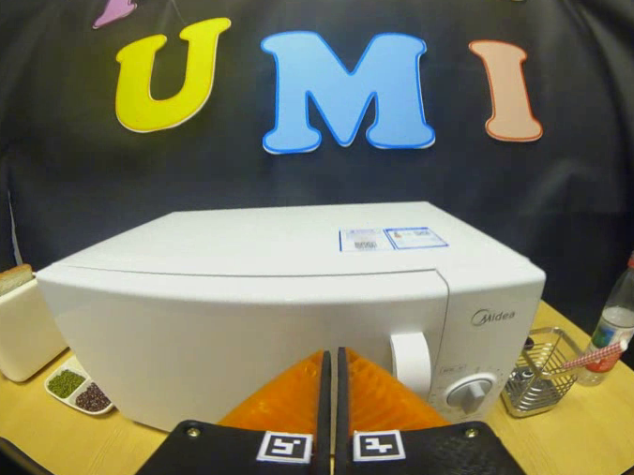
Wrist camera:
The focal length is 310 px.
### What's the as-the-crow-flies distance from the closed white box-shaped microwave located at (256, 322) to the spot at pixel (512, 323)?
[A] 0.15 m
[B] 0.05 m
[C] 0.25 m
[D] 0.09 m
[A] 0.15 m

### How far is it from the spot at pixel (365, 306) over to the spot at pixel (339, 111)?
[A] 1.10 m
[B] 0.52 m
[B] 0.52 m

### If I'm looking through this camera, how far away is the closed white box-shaped microwave located at (256, 322)?
[A] 0.23 m
[B] 0.16 m
[B] 0.16 m

